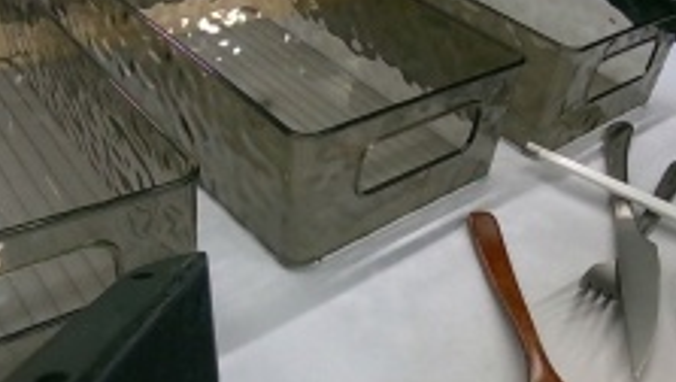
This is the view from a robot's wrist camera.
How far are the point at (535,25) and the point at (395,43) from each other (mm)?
179 mm.
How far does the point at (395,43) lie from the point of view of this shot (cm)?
43.2 cm.
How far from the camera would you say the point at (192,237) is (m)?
0.259 m.
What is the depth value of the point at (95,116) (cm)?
32.8 cm.
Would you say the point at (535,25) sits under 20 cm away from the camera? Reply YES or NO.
NO.
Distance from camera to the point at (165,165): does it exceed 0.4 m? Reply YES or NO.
NO.
